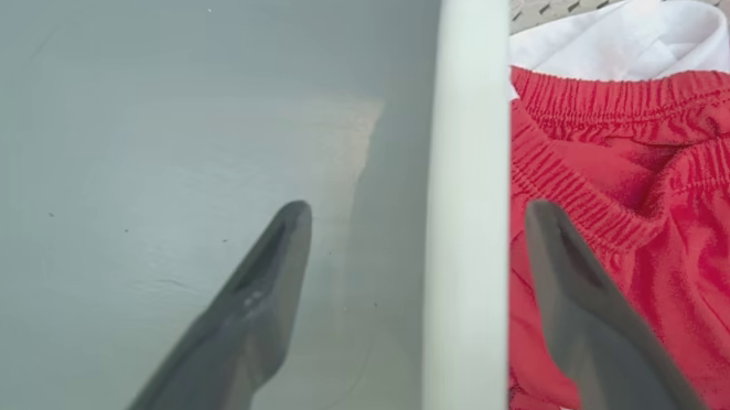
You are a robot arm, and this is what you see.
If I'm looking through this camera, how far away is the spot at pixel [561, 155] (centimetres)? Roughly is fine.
Maybe 16 cm.
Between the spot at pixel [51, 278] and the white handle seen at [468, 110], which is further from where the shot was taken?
The spot at pixel [51, 278] is further.
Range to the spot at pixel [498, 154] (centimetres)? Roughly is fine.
Close to 8 cm.
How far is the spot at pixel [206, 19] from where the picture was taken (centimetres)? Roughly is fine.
I'd say 22 cm.
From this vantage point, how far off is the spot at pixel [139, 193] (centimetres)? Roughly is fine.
21 cm from the camera.
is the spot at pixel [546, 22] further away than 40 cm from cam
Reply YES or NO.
NO.
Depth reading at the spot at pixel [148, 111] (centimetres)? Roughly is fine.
About 22 cm.
